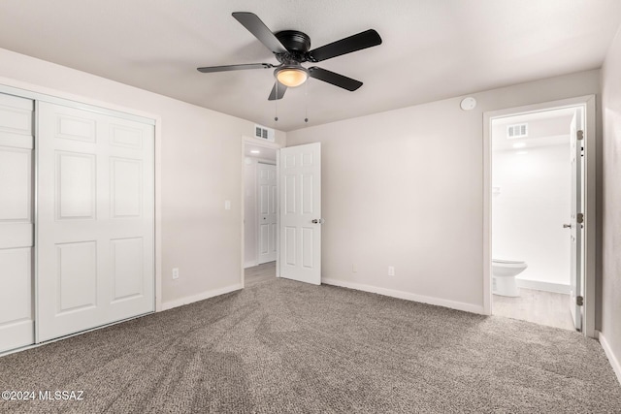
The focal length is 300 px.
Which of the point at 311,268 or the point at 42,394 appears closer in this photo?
the point at 42,394

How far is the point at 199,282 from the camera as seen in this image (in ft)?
12.0

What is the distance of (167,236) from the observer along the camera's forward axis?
3367 mm

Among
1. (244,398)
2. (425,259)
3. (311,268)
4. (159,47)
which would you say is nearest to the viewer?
(244,398)

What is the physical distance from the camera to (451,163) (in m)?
3.40

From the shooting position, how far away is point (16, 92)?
7.84ft

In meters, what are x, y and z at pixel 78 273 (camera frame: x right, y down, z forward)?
(-2.11, 0.61, 2.72)

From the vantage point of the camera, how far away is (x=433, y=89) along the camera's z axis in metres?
3.14

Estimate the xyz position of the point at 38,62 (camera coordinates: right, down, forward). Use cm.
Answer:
(-227, -120, 250)

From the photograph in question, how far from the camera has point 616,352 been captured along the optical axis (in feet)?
6.81

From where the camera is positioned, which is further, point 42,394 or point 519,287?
point 519,287

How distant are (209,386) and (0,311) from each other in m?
1.85

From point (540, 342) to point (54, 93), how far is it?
4.66m

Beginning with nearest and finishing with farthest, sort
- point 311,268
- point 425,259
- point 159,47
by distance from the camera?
point 159,47
point 425,259
point 311,268

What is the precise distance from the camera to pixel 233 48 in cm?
232

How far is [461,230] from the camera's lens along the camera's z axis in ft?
11.0

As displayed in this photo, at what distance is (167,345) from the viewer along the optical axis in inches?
96.3

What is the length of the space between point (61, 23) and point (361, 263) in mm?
3745

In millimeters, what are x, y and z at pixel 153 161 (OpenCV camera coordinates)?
(-1698, -494, 3252)

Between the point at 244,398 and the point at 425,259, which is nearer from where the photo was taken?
the point at 244,398

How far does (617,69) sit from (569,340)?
7.07ft

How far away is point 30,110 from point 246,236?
384 centimetres

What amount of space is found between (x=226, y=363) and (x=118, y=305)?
1532 millimetres
